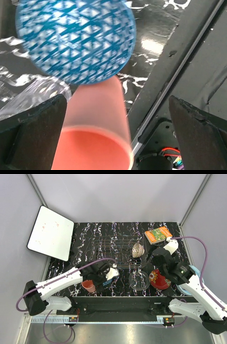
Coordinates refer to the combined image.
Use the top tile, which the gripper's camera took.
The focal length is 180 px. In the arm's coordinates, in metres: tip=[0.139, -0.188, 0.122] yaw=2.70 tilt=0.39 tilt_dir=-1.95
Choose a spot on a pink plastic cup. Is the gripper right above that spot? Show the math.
Pink plastic cup: pixel (94, 146)
Going straight down, the gripper lands at: (120, 67)
Offset right in the picture ≈ -0.029 m
Offset up in the picture ≈ -0.091 m
Picture right, in the arm's axes = (cos(yaw), sin(yaw)) = (cos(2.70), sin(2.70)) = (-0.904, 0.427)
Picture up, in the arm's axes = (-sin(yaw), cos(yaw)) = (-0.427, -0.904)
Move = offset right * picture right + offset up * picture up = -0.029 * (-0.904, 0.427) + (-0.091) * (-0.427, -0.904) = (0.065, 0.070) m
Goal = tip + move = (0.139, -0.188) + (0.065, 0.070) = (0.204, -0.118) m
Distance to move = sqrt(0.065^2 + 0.070^2) = 0.096 m
Lined up (within 0.02 m)? 0.096 >= 0.02, so no
